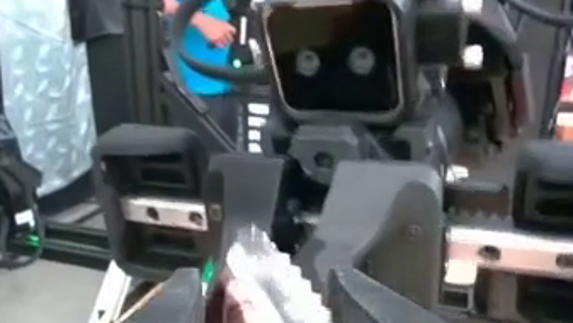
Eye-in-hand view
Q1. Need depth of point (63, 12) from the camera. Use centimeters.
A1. 287.1 cm

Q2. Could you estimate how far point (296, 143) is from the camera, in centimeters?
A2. 18.4 cm

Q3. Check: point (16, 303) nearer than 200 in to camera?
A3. yep

